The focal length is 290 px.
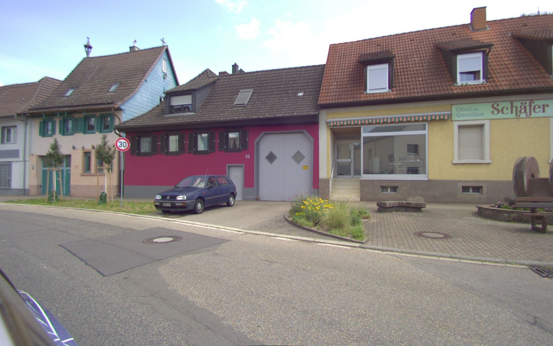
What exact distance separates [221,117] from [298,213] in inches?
338

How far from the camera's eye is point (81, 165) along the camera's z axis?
2005 centimetres

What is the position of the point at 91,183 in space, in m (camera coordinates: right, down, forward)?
(-12.41, 0.74, 19.73)

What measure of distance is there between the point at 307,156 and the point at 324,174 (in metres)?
1.35

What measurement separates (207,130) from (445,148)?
1234 centimetres

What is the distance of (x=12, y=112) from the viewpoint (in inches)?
867

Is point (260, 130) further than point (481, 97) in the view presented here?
Yes

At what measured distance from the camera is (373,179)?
13.7 meters

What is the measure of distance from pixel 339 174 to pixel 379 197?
333 centimetres

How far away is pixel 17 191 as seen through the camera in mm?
22088

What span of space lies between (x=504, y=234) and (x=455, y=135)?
760cm

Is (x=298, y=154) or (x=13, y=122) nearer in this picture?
(x=298, y=154)

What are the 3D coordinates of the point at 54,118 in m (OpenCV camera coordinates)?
(-15.99, -3.80, 21.07)

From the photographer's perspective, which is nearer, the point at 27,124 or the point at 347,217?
the point at 347,217

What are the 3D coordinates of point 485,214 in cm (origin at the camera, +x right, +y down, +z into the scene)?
(673, 131, 905)

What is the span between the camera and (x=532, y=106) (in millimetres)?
11897

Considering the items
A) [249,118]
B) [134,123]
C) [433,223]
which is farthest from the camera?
[134,123]

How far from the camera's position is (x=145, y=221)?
933 centimetres

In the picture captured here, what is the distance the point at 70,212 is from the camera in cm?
1181

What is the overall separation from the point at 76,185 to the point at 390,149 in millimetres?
21223

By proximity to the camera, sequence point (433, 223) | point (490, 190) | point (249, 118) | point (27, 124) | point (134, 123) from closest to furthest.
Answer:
point (433, 223) → point (490, 190) → point (249, 118) → point (134, 123) → point (27, 124)

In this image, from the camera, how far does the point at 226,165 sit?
16.5 metres

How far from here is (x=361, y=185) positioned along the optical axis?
15068 mm
